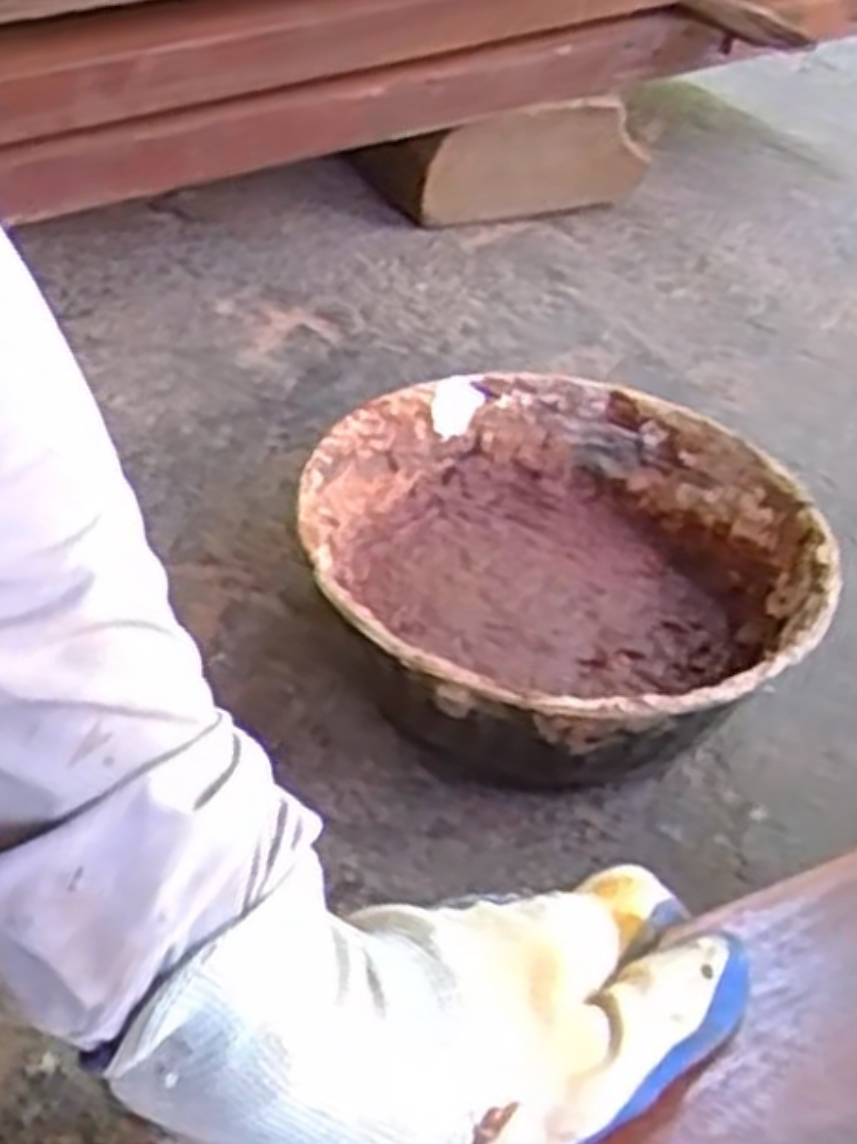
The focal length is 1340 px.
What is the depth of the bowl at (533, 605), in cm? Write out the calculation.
Edges: (302, 551), (840, 551)
True span ~ 22.5 cm
Span in pixels = 840 - 302 = 538 px
Depth = focal length * true span / span in pixels = 1340 * 22.5 / 538 = 56.0 cm
